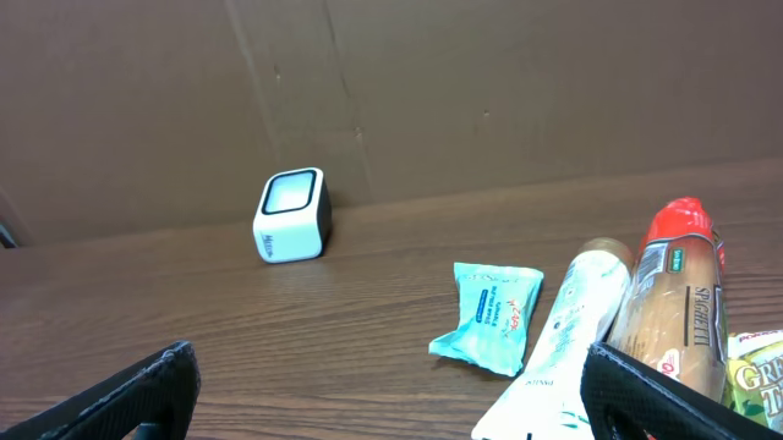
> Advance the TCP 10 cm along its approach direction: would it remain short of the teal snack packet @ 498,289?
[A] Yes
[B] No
A
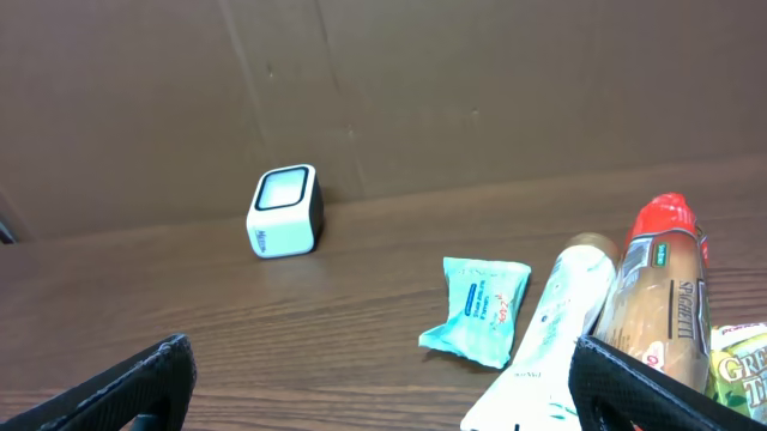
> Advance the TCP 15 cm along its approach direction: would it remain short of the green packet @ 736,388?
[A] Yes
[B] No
B
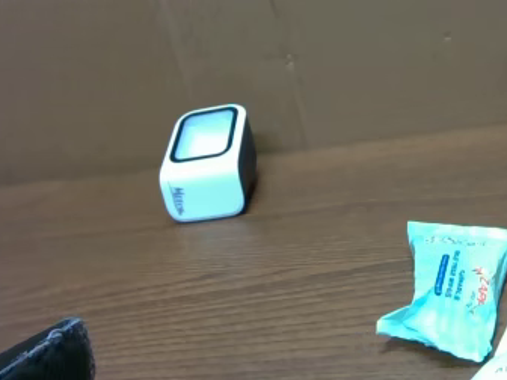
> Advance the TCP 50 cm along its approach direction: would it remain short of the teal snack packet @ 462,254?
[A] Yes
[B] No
B
